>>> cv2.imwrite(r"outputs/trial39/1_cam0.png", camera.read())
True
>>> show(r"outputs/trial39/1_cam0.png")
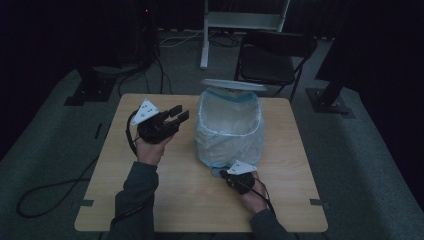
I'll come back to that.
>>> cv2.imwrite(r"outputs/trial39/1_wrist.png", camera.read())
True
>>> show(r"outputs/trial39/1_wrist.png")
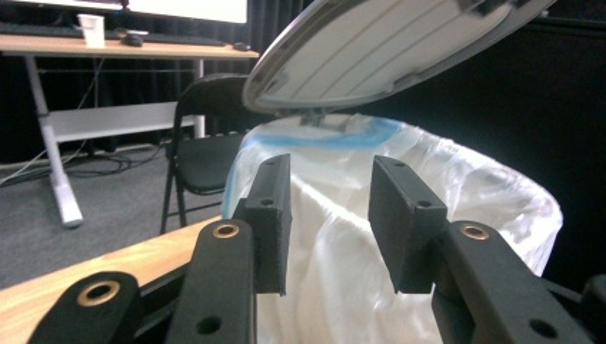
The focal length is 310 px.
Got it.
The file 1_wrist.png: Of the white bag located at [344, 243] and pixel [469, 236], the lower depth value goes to pixel [469, 236].
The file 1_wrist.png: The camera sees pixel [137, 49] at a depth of 119.2 cm.
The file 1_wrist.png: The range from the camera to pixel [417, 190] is 8.2 cm.
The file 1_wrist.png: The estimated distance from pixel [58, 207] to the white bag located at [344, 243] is 170.3 cm.
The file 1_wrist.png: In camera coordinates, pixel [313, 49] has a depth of 19.9 cm.
